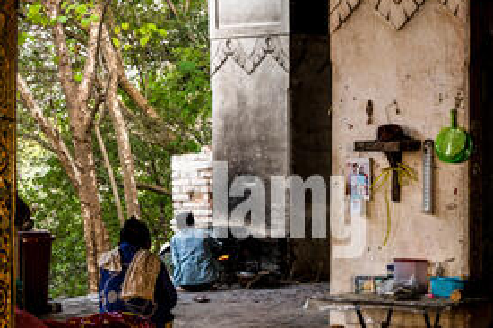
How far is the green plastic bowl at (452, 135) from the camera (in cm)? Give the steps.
Edge pixels: (453, 108), (453, 164)
Real size ≈ 40.5 cm
Size in pixels = 164 - 108 = 56 px
Focal length ≈ 1160 px
Depth = focal length · real size / size in pixels = 1160 · 40.5 / 56 = 838.9 cm
